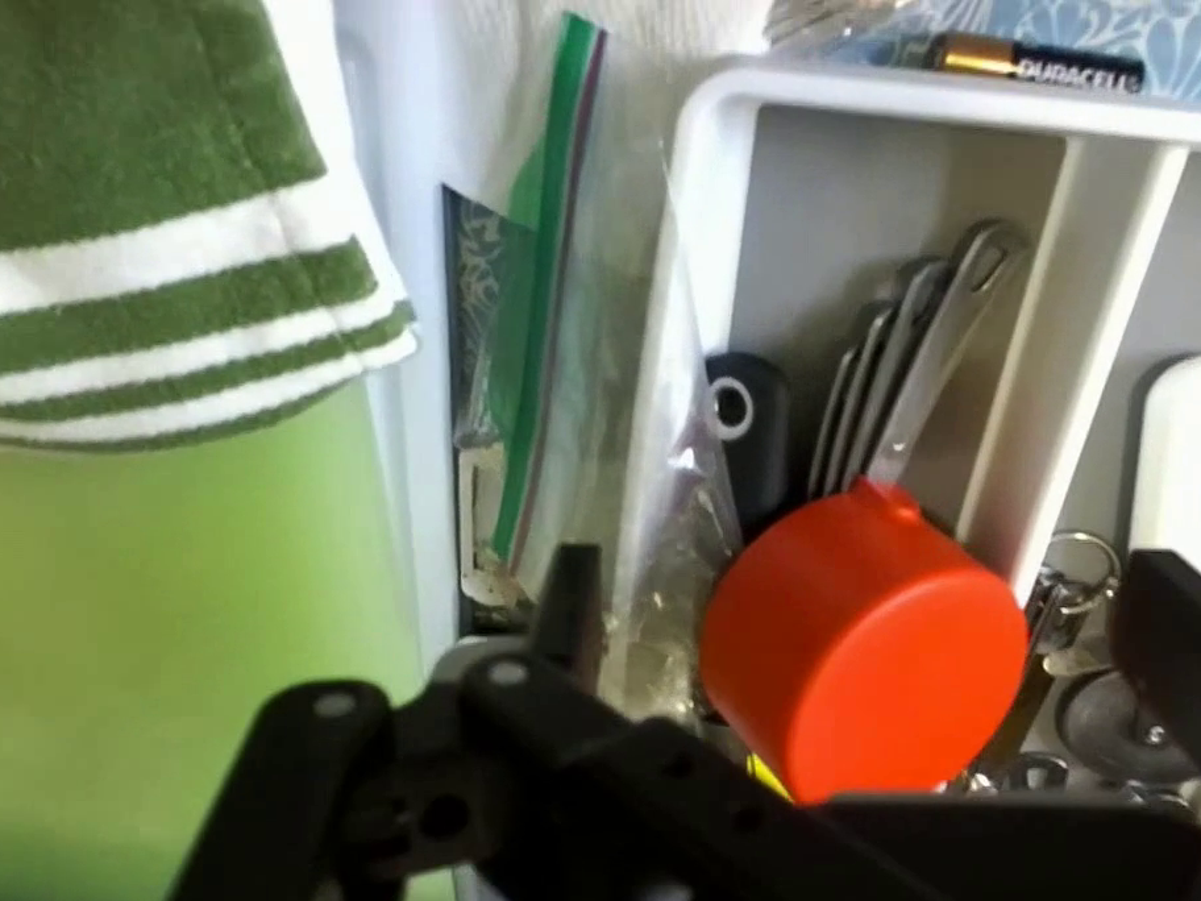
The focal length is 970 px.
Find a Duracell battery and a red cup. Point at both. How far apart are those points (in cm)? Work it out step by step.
Duracell battery: at (961, 50), depth ~ 23.9 cm
Red cup: at (861, 627), depth ~ 24.9 cm
Offset across the image ~ 14.6 cm
Depth offset = 24.9 - 23.9 = 1.0 cm
Total distance = sqrt(offset across the image**2 + depth offset**2) = sqrt(14.6**2 + 1.0**2) = 14.6 cm
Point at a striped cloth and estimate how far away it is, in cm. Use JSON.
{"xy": [113, 285], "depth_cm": 18.8}
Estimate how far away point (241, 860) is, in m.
0.09
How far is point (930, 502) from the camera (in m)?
0.30
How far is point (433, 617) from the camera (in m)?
0.34
